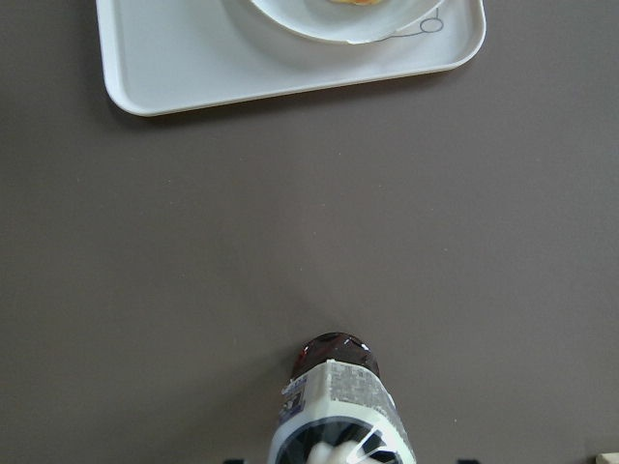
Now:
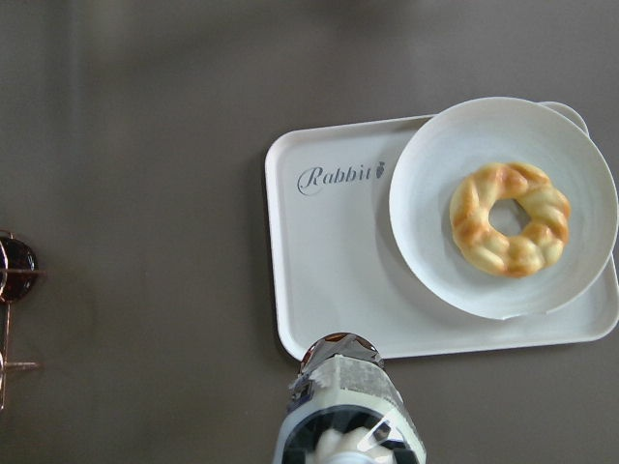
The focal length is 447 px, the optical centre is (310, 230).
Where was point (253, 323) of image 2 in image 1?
[82, 83]
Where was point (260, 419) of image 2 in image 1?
[93, 186]
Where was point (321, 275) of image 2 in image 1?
[156, 25]
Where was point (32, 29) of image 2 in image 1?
out of view
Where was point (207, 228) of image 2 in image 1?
out of view
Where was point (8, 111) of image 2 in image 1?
out of view
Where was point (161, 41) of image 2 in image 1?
out of view
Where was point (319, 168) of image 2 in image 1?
out of view
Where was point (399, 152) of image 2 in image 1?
out of view
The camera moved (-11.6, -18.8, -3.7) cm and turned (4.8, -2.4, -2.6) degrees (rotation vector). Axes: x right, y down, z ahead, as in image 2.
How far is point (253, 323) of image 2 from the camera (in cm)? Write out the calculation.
In image 1: (82, 83)
Lens distortion: small
Without the rotation = (82, 83) rotated by (-4.8, 2.4, 2.6) degrees = (116, 117)
Shift in y = 117 - 323 = -206 px
Pixels from centre = 117 - 230 = -113 px
Depth = (focal length * move down - pixels from centre * move ahead) / shift = (447 * (-18.8) - (-113) * (-3.7)) / (-206) = (-8403.6 - 418.1) / (-206) = -8821.7 / (-206) = 42.8 cm
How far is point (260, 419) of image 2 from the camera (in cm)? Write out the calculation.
In image 1: (93, 186)
Lens distortion: small
Without the rotation = (93, 186) rotated by (-4.8, 2.4, 2.6) degrees = (118, 215)
Shift in y = 215 - 419 = -204 px
Pixels from centre = 215 - 230 = -15 px
Depth = (focal length * move down - pixels from centre * move ahead) / shift = (447 * (-18.8) - (-15) * (-3.7)) / (-204) = (-8403.6 - 55.5) / (-204) = -8459.1 / (-204) = 41.5 cm
